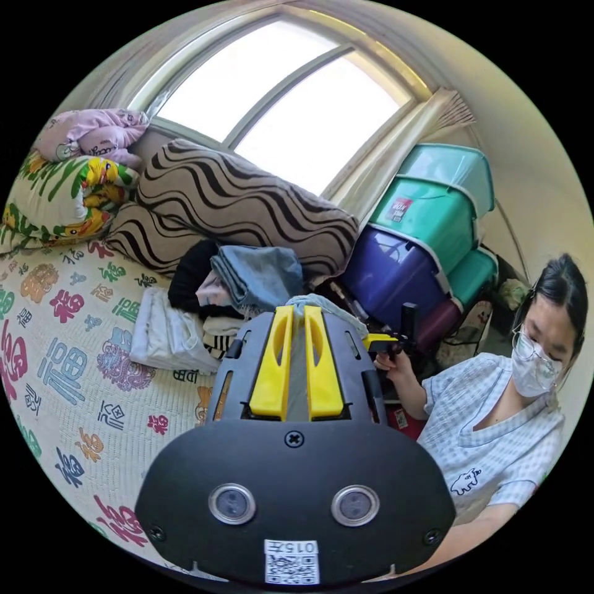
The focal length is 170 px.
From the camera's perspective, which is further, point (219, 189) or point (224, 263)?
point (219, 189)

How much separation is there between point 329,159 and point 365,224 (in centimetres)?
72.1

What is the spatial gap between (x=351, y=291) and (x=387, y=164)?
899mm

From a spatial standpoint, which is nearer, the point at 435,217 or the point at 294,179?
the point at 435,217

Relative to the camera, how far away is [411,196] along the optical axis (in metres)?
0.697

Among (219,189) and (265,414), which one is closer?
(265,414)

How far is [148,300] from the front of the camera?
0.500 metres

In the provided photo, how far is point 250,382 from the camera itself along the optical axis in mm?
71

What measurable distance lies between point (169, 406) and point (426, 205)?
49.25 inches

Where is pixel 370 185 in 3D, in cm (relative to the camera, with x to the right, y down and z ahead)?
(45.8, -75.7, 91.5)

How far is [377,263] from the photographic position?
78.8 cm

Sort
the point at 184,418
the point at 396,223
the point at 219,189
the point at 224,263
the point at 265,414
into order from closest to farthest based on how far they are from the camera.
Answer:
the point at 265,414 → the point at 184,418 → the point at 224,263 → the point at 219,189 → the point at 396,223

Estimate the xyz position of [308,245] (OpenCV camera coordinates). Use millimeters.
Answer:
(46, -286, 835)

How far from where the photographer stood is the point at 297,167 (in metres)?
1.115

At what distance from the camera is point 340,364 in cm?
8.0

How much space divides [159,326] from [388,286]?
0.892 m

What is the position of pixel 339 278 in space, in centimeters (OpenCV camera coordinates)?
(23.7, -14.7, 100.2)

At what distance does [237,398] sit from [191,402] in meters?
0.519

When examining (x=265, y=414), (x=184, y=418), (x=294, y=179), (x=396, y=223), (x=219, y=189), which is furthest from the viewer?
(x=294, y=179)

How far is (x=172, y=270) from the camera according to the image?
0.686m

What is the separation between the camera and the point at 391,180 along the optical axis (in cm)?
82.2

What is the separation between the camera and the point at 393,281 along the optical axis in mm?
697

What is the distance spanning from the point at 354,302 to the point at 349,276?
0.194 meters
